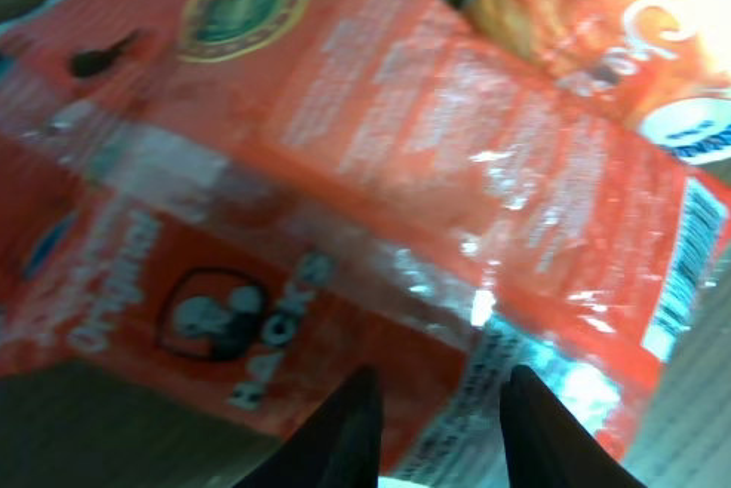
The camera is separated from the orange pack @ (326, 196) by 8.7cm.
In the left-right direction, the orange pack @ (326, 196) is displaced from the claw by 1.9cm to the left.
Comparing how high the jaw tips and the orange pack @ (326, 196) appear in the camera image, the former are lower.
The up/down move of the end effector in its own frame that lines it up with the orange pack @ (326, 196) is 3.8cm up.
